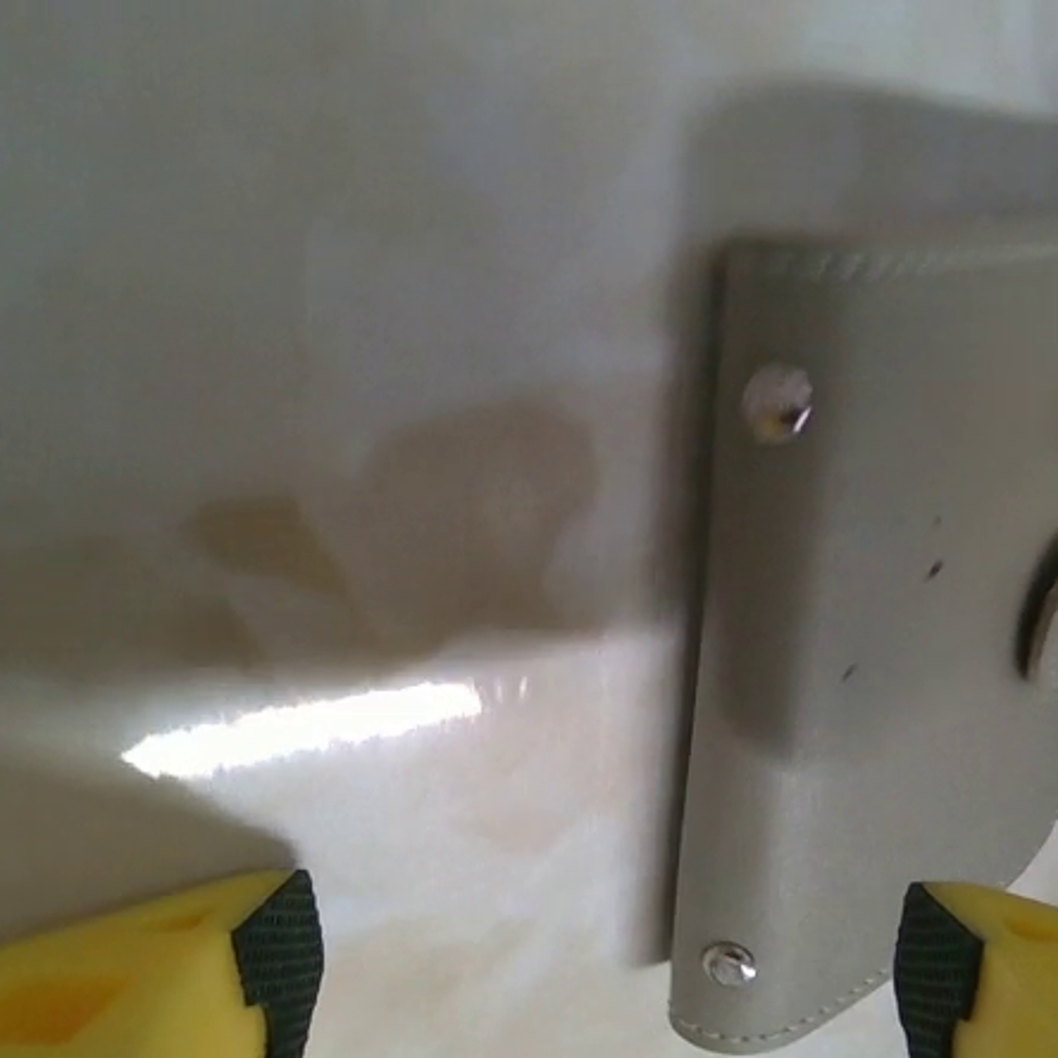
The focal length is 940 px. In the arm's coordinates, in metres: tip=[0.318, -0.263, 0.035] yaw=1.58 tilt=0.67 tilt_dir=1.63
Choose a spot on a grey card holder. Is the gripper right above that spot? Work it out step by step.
Grey card holder: at (928, 549)
Going straight down, the gripper lands at: (506, 825)
Offset right in the picture ≈ 0.047 m
Offset up in the picture ≈ 0.029 m
Picture right, in the arm's axes = (cos(yaw), sin(yaw)) = (cos(1.58), sin(1.58)) = (-0.009, 1.000)
Picture up, in the arm's axes = (-sin(yaw), cos(yaw)) = (-1.000, -0.009)
Move = offset right × picture right + offset up × picture up = 0.047 × (-0.009, 1.000) + 0.029 × (-1.000, -0.009) = (-0.029, 0.047) m
Target = tip + move = (0.318, -0.263) + (-0.029, 0.047) = (0.289, -0.216) m
Length of the move = √((-0.029)² + 0.047²) = 0.055 m
Lined up (within 0.02 m)? 0.055 ≥ 0.02, so no
